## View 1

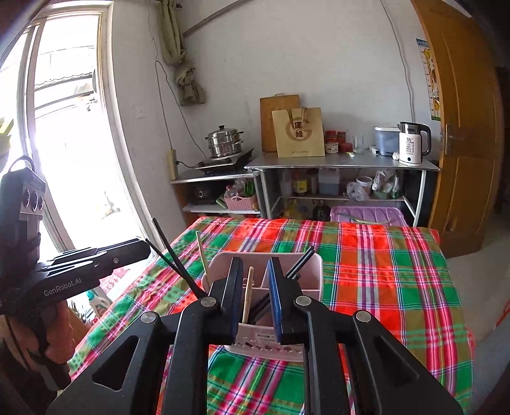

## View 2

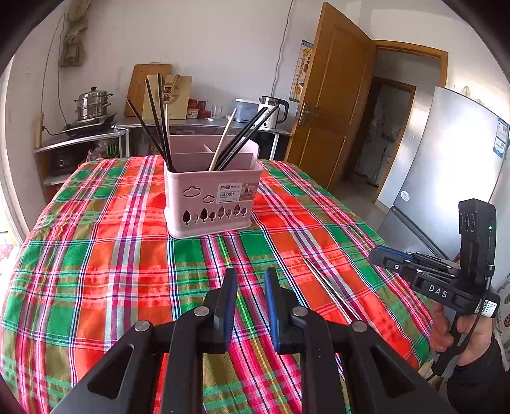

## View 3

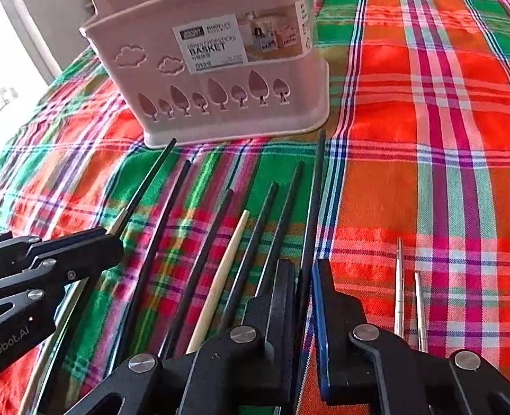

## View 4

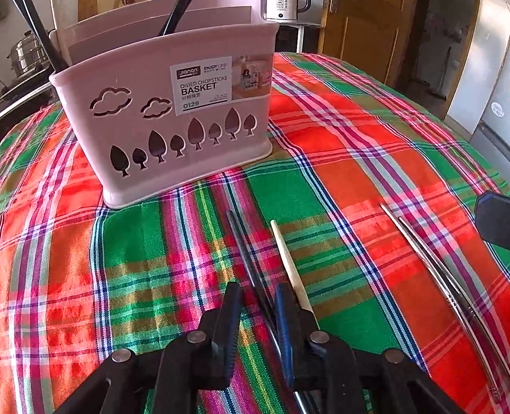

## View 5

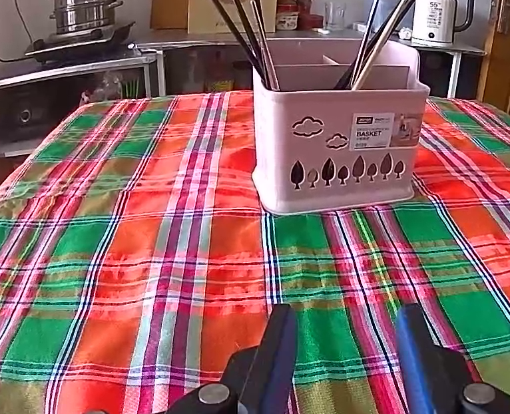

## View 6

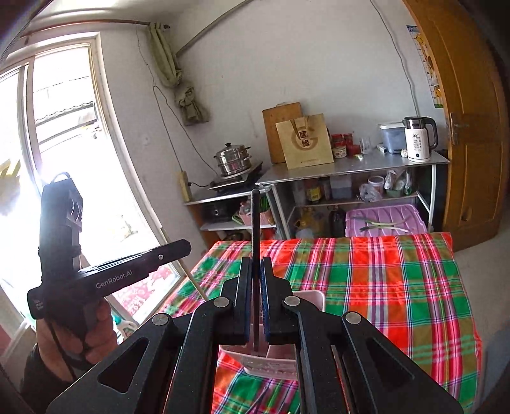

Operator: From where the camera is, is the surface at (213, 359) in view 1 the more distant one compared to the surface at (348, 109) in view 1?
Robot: no
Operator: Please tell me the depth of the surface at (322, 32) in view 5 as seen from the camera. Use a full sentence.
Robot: Looking through the camera, the surface at (322, 32) in view 5 is about 136.8 cm away.
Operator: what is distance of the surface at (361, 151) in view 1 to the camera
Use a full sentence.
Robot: The distance from the camera to the surface at (361, 151) in view 1 is 117.4 cm.
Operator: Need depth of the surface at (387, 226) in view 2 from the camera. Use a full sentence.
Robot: The surface at (387, 226) in view 2 sits 92.0 cm from the camera.
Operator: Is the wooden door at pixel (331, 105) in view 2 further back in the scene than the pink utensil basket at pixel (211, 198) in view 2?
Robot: yes
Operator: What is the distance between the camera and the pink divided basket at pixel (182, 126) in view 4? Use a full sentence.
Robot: The photo places the pink divided basket at pixel (182, 126) in view 4 at a depth of 15.3 cm.
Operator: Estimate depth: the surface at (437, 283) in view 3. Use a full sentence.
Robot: The distance between the lens and the surface at (437, 283) in view 3 is 13.0 cm.
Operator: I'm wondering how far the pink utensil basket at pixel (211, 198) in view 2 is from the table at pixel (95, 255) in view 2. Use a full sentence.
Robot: The direct distance between the table at pixel (95, 255) in view 2 and the pink utensil basket at pixel (211, 198) in view 2 works out to 19.9 cm.
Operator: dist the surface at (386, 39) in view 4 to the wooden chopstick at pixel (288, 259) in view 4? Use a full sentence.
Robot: The surface at (386, 39) in view 4 and the wooden chopstick at pixel (288, 259) in view 4 are 172.4 cm apart.
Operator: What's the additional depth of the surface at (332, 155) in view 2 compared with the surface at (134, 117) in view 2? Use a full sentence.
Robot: Relative to the camera, the surface at (332, 155) in view 2 is deeper than the surface at (134, 117) in view 2 by 55.4 cm.
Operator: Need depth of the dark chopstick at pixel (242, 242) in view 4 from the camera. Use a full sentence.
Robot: The range from the camera to the dark chopstick at pixel (242, 242) in view 4 is 14.5 cm.
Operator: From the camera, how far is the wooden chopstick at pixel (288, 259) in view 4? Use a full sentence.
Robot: The distance between the camera and the wooden chopstick at pixel (288, 259) in view 4 comes out to 13.4 cm.
